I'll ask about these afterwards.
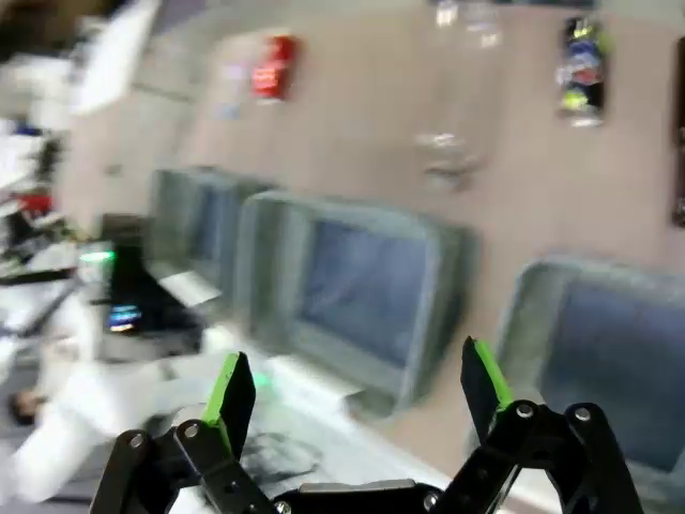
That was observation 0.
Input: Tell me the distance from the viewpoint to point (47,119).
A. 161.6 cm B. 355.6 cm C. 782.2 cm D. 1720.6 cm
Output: B. 355.6 cm
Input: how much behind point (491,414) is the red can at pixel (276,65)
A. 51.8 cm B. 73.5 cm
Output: A. 51.8 cm
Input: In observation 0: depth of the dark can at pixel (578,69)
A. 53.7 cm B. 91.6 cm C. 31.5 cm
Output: C. 31.5 cm
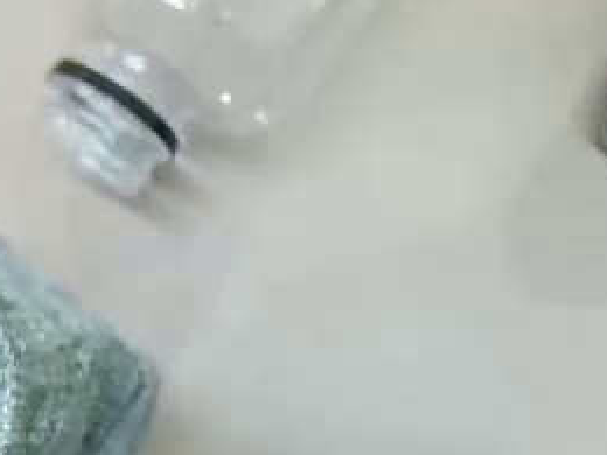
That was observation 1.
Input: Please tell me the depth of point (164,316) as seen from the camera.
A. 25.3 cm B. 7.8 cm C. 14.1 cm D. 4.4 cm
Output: A. 25.3 cm
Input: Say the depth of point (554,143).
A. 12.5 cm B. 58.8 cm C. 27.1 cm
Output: C. 27.1 cm
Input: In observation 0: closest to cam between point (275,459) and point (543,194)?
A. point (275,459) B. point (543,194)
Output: B. point (543,194)
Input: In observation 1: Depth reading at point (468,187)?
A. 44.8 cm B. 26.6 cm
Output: B. 26.6 cm
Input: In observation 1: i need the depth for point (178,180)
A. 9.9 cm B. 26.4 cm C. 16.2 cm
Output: B. 26.4 cm
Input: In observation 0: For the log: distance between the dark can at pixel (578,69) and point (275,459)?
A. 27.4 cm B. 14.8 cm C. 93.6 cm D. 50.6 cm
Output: C. 93.6 cm
